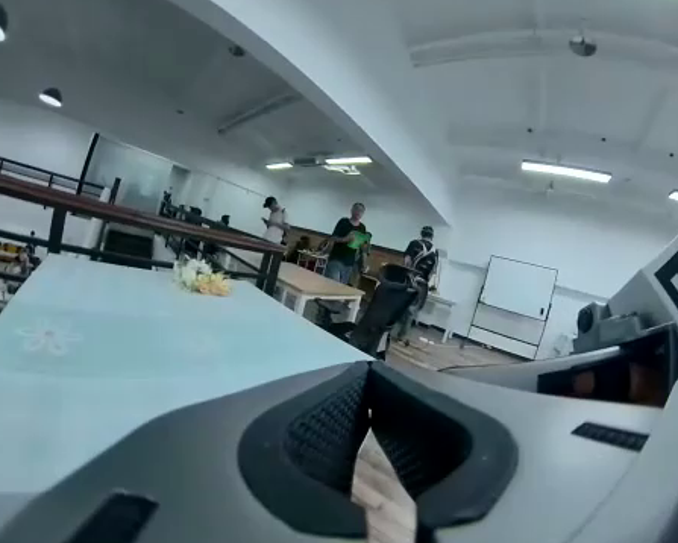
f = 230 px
In the actual world, pixel <460, 261> is how far from pixel <366, 44>? I need it in m.
3.75
How much further from the camera does pixel <366, 44> appear to be than pixel <172, 367>? I need it in m.
1.02
Estimate the camera's range to pixel <484, 49>. I need it in m.
1.36
Which lies at a shorter distance from the camera: pixel <460, 261> or pixel <181, 282>?
pixel <181, 282>
i need the depth for pixel <414, 352>
I need it in m.
2.91
At what distance from the camera does pixel <401, 156> appear? I need it in m.
2.28
Any idea how far pixel <484, 49> is from pixel <181, 282>? I need it in m.
3.05
